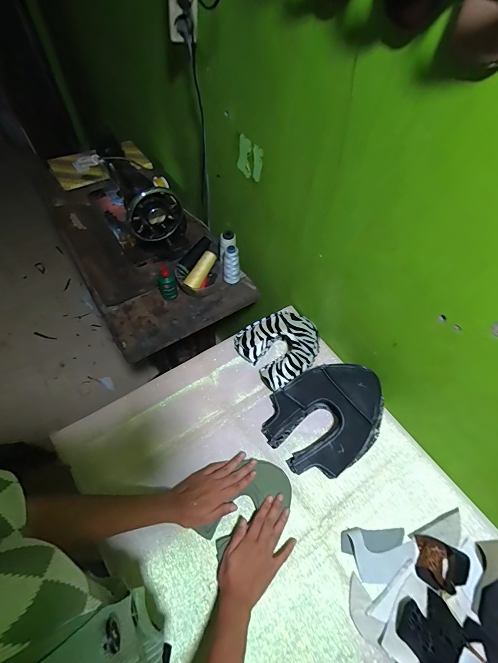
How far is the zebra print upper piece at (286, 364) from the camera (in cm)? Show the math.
Endpoints: (252, 365), (310, 320)
True size: about 16.9 cm
Apparent size = sqrt((310 - 252)^2 + (365 - 320)^2) = 73 px
Focal length: about 320 px
Distance from the camera = focal length * true size / apparent size = 320 * 16.9 / 73 = 74.1 cm
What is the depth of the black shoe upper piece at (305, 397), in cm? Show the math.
Endpoints: (263, 423), (381, 423)
True size: about 23.6 cm
Apparent size = 381 - 263 = 118 px
Distance from the camera = focal length * true size / apparent size = 320 * 23.6 / 118 = 64.0 cm
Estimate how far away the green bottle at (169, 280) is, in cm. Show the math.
Endpoints: (162, 264), (171, 301)
True size: about 9.6 cm
Apparent size = sqrt((171 - 162)^2 + (301 - 264)^2) = 38 px
Distance from the camera = focal length * true size / apparent size = 320 * 9.6 / 38 = 80.8 cm
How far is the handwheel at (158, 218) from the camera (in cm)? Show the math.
Endpoints: (126, 215), (183, 215)
True size: about 13.7 cm
Apparent size = 183 - 126 = 57 px
Distance from the camera = focal length * true size / apparent size = 320 * 13.7 / 57 = 76.9 cm
